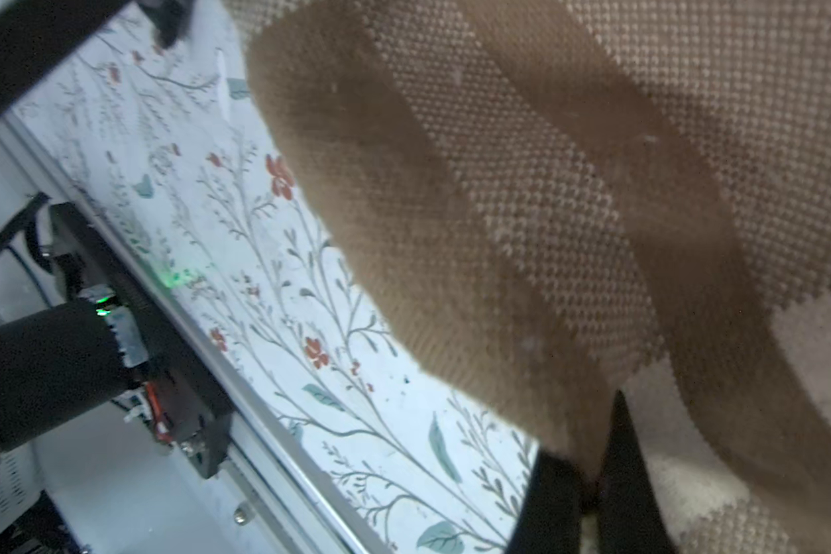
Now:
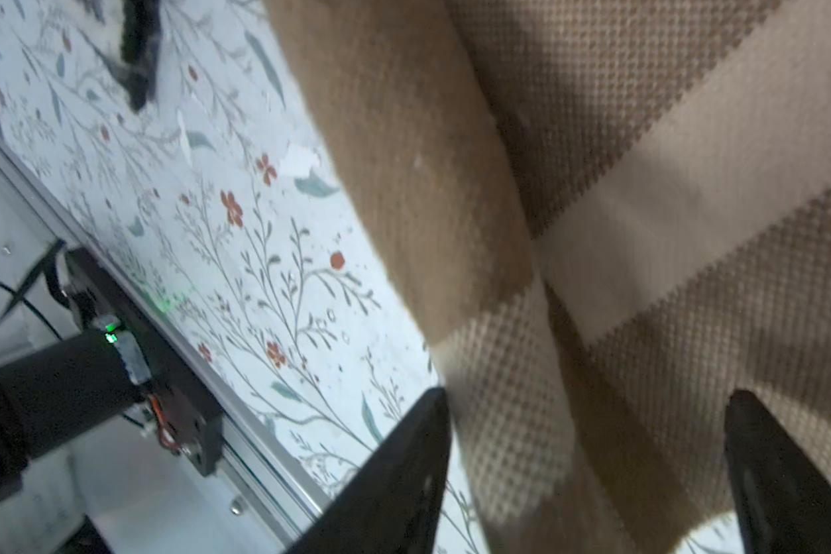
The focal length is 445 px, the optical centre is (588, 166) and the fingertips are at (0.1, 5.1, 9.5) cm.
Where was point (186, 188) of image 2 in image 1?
[218, 147]
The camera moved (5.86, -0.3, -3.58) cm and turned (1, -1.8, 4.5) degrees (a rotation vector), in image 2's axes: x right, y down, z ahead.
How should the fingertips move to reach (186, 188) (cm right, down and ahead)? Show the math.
Same point in image 1: (218, 147)
Lens distortion: small
Without the rotation = (218, 147) rotated by (-1, 1.8, -4.5) degrees = (241, 183)
Shift in x = 241 - 186 = 55 px
Pixels from centre = 241 - 588 = -347 px
Depth = (focal length * move right - pixels from centre * move ahead) / shift = (445 * 5.86 - (-347) * (-3.58)) / 55 = (2607.7 - 1242.26) / 55 = 1365.44 / 55 = 24.8 cm
Right of the camera = (x - centre x) * depth / focal length = (186 - 588) * 24.8 / 445 = -22.4 cm
Down from the camera = (y - centre y) * depth / focal length = (188 - 166) * 24.8 / 445 = 1.2 cm
From the fingertips = (right, down, depth) - fingertips = (-22.4, 1.2, 24.8) - (0.1, 5.1, 9.5) = (-22.5, -3.9, 15.3) cm
Between the fingers? no
